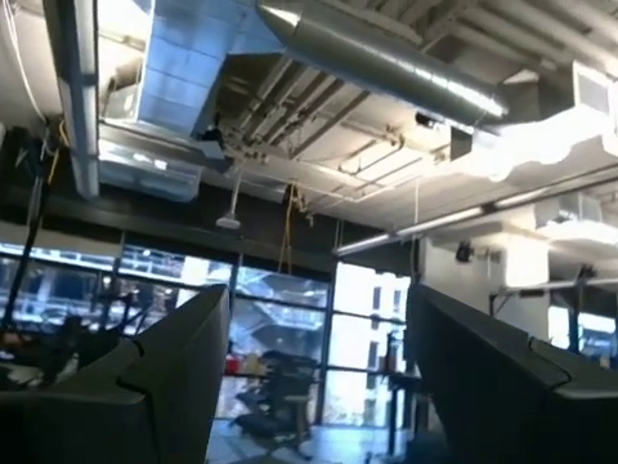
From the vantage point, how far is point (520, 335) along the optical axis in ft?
0.254

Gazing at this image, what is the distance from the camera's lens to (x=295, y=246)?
466.1 centimetres

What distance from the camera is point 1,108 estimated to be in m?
3.472

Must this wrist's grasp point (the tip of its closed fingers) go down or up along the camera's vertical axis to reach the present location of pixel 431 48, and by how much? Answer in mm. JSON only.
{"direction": "up", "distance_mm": 1110}

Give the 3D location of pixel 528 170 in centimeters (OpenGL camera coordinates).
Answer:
(186.0, 51.9, -362.2)

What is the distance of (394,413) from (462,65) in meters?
3.127

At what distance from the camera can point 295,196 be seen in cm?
454.7

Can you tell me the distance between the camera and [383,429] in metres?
4.178

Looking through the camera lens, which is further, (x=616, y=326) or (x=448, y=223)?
(x=616, y=326)

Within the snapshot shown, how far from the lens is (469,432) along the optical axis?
0.264 feet

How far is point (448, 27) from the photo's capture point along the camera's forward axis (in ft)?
7.597

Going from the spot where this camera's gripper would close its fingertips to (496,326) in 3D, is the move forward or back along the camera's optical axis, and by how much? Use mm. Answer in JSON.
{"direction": "back", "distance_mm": 29}

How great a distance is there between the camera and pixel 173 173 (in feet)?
13.019

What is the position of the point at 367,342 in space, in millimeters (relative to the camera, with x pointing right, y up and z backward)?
(621, -1178, -4522)

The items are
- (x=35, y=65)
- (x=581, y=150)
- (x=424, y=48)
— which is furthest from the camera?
(x=581, y=150)

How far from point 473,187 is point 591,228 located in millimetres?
1093

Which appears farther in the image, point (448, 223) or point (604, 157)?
point (448, 223)

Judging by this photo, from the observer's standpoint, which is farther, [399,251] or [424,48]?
[399,251]

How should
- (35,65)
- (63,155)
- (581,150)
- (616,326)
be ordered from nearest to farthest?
(35,65), (581,150), (63,155), (616,326)

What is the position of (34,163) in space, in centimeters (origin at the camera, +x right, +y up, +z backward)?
(-222.2, 55.6, -325.6)

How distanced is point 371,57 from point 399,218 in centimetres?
284.3

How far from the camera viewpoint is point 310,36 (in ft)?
6.881

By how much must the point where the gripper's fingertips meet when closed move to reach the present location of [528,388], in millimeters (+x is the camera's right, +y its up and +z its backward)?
(28, -6, 45)

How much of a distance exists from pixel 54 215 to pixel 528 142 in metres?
4.057

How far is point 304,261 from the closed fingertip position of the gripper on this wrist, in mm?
4547

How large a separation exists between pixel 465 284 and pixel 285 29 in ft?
11.674

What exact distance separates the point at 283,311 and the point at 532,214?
2.663 m
